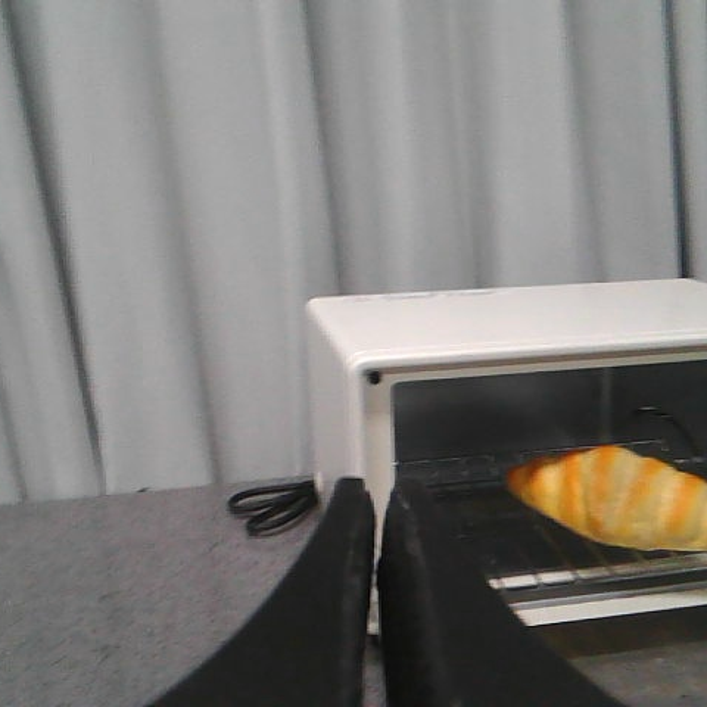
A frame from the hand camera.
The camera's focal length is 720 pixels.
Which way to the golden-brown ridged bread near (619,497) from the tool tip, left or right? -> To grasp the golden-brown ridged bread near (619,497), the jaws have to slide right.
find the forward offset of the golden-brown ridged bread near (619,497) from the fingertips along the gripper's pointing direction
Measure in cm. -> Along the tool axis, the golden-brown ridged bread near (619,497) sits beyond the tool tip by 28.0 cm.
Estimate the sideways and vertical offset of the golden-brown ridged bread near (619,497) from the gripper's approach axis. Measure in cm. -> In the gripper frame, pointing the fingers straight at the golden-brown ridged bread near (619,497) calls for a shift of 15.0 cm right and 18.2 cm down.
